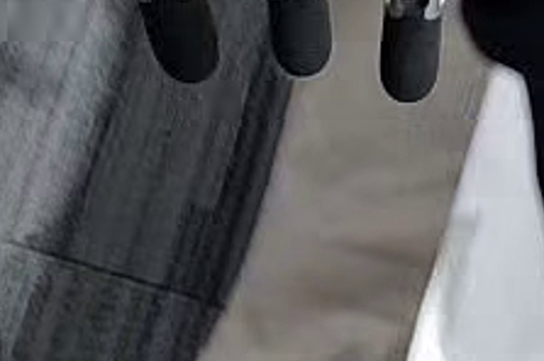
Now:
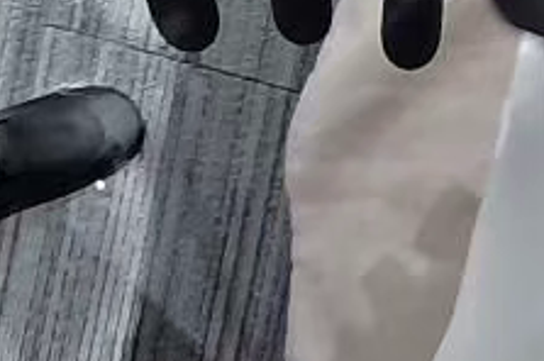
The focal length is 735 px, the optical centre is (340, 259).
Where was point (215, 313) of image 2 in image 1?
out of view
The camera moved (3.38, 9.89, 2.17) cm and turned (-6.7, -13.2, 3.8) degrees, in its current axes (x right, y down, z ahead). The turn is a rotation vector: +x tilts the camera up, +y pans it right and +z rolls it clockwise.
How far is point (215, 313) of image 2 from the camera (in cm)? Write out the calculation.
Same point in image 1: out of view, so can't triangulate
Depth ≈ 63.9 cm
